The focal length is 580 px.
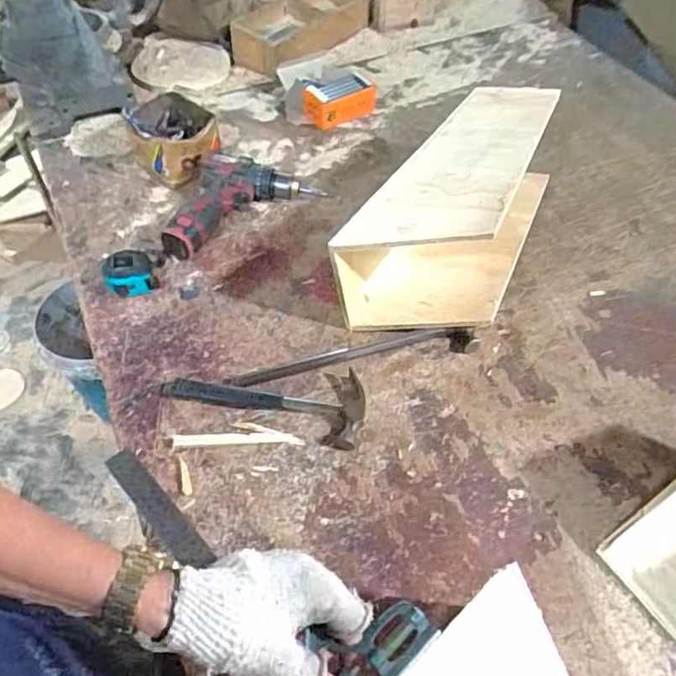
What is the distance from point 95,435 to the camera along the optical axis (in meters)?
1.46

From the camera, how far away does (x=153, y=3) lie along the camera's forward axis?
111.6 cm

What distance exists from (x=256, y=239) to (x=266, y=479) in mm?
377

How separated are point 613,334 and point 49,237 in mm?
1698

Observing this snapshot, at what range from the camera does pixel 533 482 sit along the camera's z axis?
0.61 metres

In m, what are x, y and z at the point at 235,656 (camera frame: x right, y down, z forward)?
(-0.062, 0.193, 0.348)

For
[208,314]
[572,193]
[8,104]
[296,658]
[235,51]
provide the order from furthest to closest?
[8,104], [235,51], [572,193], [208,314], [296,658]

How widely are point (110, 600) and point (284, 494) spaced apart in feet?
0.91

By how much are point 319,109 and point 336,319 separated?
16.77 inches

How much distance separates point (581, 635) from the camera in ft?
1.69

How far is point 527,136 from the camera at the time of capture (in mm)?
695

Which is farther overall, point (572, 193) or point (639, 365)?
point (572, 193)

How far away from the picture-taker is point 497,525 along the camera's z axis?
58.2 cm

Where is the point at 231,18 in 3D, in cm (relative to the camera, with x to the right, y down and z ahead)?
(-19.9, -59.8, 112.1)

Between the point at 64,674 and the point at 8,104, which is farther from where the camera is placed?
the point at 8,104

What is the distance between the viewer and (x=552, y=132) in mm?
936

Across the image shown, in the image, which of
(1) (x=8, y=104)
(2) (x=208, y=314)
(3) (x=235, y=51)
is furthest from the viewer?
(1) (x=8, y=104)

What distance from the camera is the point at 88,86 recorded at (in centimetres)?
104.8

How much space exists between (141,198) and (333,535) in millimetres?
611

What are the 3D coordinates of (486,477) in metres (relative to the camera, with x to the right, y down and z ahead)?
(0.158, 0.148, 0.611)

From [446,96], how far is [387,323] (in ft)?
1.66

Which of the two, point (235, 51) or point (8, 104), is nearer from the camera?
point (235, 51)

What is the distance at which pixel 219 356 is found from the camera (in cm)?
72.2
